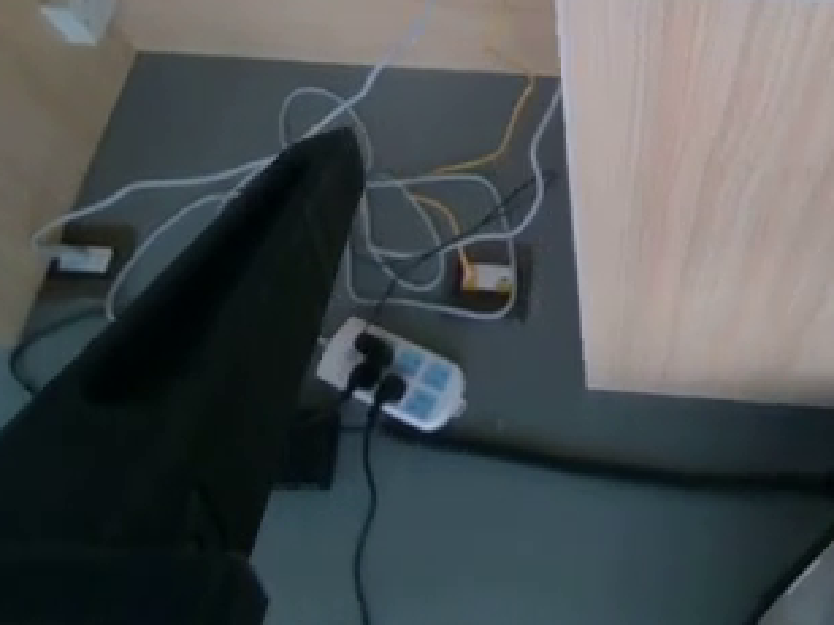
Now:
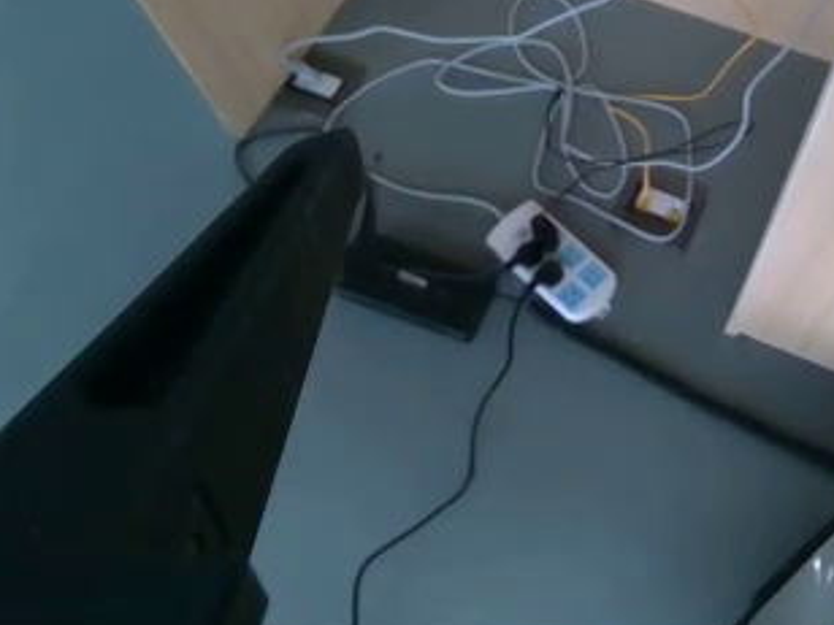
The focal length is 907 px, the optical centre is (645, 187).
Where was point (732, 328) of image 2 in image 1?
[591, 385]
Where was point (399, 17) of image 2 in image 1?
[158, 164]
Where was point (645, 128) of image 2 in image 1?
[449, 208]
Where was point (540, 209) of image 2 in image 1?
[363, 324]
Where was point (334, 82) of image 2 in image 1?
[104, 253]
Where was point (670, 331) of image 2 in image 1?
[533, 407]
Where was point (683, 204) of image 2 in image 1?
[510, 270]
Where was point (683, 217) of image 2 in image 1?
[514, 285]
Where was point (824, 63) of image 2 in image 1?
hidden
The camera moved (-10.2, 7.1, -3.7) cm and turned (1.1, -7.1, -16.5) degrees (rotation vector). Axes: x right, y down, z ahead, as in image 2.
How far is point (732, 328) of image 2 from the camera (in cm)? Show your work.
In image 1: (591, 385)
Lens distortion: small
With the camera's turn undone = (591, 385) rotated by (-1.1, 7.1, 16.5) degrees = (645, 395)
Parallax in x = 645 - 732 = -87 px
Pixels from centre = 645 - 645 = 0 px
Depth = (focal length * move right - pixels from centre * move ahead) / parallax = (907 * (-10.2) - 0 * (-3.7)) / (-87) = (-9251.4 - 0) / (-87) = -9251.4 / (-87) = 106.3 cm
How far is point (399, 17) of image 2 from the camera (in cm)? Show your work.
In image 1: (158, 164)
Lens distortion: small
With the camera's turn undone = (158, 164) rotated by (-1.1, 7.1, 16.5) degrees = (316, 68)
Parallax in x = 316 - 399 = -83 px
Pixels from centre = 316 - 645 = -329 px
Depth = (focal length * move right - pixels from centre * move ahead) / parallax = (907 * (-10.2) - (-329) * (-3.7)) / (-83) = (-9251.4 - 1217.3) / (-83) = -10468.7 / (-83) = 126.1 cm
